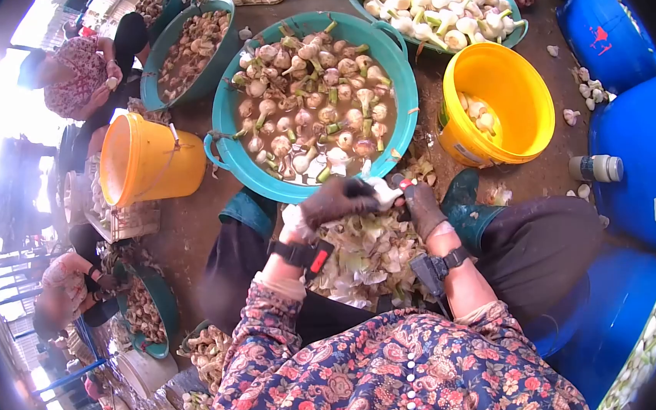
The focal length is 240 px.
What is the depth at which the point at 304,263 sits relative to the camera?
1.218ft

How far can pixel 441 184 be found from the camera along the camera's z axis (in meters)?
0.611

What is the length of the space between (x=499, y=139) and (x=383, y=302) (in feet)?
1.872

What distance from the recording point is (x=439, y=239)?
0.337m

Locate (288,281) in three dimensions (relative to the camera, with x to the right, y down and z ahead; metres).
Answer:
(-0.059, 0.114, 0.337)

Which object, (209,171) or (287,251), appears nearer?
(287,251)

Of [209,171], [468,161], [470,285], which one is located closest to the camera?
[470,285]

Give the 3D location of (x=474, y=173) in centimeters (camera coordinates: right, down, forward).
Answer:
(40.0, -8.9, 55.3)

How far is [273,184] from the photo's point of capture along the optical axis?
59.0cm

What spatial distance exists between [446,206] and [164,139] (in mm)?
827

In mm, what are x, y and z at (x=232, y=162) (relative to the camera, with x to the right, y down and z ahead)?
(-248, -111, 573)

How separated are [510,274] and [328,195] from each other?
12.80 inches

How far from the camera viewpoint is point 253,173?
0.582m

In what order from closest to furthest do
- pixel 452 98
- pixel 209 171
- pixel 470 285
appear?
pixel 470 285 < pixel 452 98 < pixel 209 171

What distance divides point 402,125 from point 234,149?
1.457ft

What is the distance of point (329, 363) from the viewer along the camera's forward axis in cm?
21.1

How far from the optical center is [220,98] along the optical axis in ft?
1.969

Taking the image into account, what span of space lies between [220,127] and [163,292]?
85.3 cm

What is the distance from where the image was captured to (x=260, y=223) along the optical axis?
0.539 metres

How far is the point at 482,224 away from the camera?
1.212ft

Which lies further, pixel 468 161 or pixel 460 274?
pixel 468 161

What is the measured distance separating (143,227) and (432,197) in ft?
3.623
